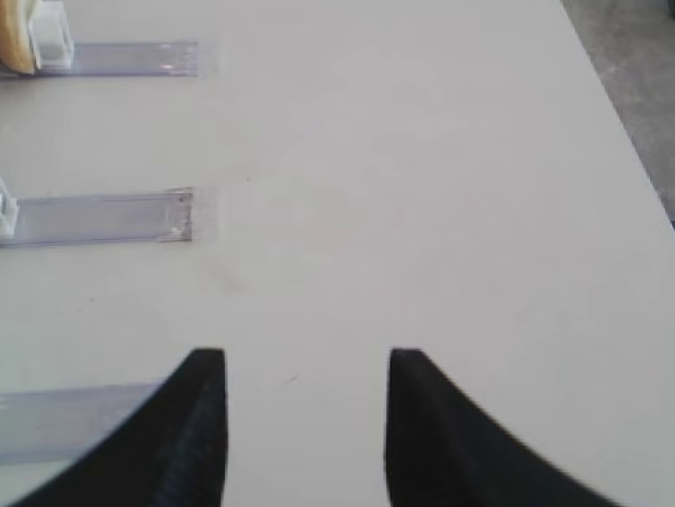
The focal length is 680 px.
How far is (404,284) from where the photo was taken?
1.259 ft

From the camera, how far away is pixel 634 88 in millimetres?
1865

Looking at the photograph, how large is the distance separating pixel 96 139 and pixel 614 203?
33.1 centimetres

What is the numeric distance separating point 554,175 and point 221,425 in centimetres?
37.3

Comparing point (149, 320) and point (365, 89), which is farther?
point (365, 89)

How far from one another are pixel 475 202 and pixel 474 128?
6.6cm

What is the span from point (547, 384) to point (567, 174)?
15.3 centimetres

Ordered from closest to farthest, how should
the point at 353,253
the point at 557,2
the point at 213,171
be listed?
1. the point at 353,253
2. the point at 213,171
3. the point at 557,2

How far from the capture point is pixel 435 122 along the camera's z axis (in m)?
0.466

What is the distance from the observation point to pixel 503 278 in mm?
391

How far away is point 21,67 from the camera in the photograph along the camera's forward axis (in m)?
0.433

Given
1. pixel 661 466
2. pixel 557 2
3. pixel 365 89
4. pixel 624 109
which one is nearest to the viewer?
pixel 661 466

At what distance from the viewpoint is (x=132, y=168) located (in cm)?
42.2

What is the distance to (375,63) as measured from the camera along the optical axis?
1.641 ft

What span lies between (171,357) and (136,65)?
0.782ft

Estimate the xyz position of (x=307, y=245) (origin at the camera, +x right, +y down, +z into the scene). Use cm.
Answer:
(-1.8, -0.5, 39.6)

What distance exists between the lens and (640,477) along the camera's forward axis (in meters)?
0.329

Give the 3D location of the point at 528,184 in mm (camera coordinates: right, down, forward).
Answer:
(121, -44, 436)

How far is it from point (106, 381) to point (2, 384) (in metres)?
0.050

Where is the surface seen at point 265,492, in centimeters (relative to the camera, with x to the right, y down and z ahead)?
(-3.3, 10.9, 30.9)

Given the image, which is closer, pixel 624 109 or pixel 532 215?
pixel 532 215

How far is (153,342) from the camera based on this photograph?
35.0cm

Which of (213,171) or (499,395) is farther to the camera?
(213,171)
